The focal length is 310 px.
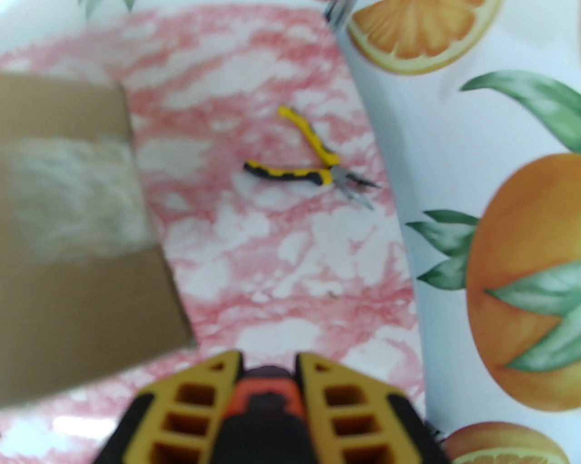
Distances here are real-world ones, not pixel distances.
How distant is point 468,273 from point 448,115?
0.620ft

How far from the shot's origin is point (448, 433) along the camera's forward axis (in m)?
0.293

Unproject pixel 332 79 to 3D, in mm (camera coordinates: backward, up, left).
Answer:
(-384, 193, -84)

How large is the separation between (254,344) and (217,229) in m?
0.122

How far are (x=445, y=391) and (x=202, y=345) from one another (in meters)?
0.343

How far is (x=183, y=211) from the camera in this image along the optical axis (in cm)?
29.6

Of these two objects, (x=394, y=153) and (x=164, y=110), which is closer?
(x=164, y=110)

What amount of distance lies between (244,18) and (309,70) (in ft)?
0.446

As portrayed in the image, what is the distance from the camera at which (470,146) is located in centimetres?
27.3

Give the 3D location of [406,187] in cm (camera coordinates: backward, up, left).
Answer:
(-39.3, 4.3, -18.8)

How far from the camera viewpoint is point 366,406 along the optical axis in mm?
56

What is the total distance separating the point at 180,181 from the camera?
11.90 inches

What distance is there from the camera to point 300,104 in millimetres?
359

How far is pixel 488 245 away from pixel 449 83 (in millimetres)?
191

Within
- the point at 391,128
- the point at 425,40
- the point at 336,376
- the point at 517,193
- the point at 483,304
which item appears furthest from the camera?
the point at 391,128

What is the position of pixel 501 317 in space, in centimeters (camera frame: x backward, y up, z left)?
(-24.1, -11.0, -25.3)

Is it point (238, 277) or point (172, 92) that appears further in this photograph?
point (172, 92)

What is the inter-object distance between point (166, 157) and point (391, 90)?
32.0 centimetres

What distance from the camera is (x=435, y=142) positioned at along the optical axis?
0.325 meters

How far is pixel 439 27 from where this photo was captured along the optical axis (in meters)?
0.262

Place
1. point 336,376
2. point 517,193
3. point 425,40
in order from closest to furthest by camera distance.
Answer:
point 336,376 < point 517,193 < point 425,40

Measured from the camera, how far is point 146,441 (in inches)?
1.67

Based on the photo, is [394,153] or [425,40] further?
[394,153]
